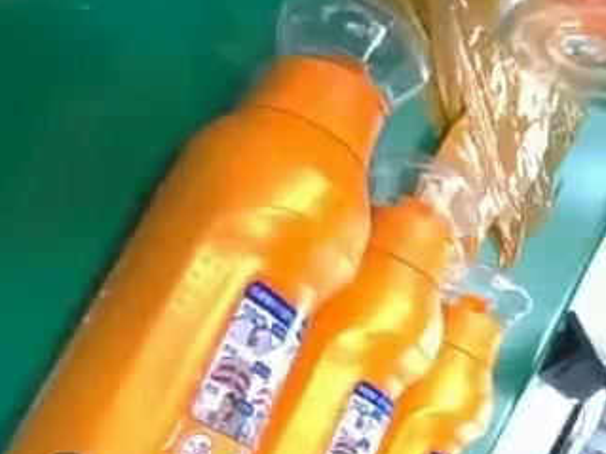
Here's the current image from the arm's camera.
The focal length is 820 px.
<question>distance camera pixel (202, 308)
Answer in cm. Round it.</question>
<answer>Somewhere near 26 cm.</answer>
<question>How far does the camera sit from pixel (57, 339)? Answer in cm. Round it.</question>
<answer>Depth: 29 cm.</answer>
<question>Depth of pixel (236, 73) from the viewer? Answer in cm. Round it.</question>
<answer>33 cm from the camera.</answer>
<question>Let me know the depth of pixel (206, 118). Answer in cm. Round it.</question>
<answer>It's about 32 cm away.</answer>
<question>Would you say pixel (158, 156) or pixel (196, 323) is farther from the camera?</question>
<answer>Pixel (158, 156), by depth.</answer>
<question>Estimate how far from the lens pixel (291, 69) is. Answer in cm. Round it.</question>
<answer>Its depth is about 30 cm.</answer>
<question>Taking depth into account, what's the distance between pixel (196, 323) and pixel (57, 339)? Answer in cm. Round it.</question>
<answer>About 6 cm.</answer>
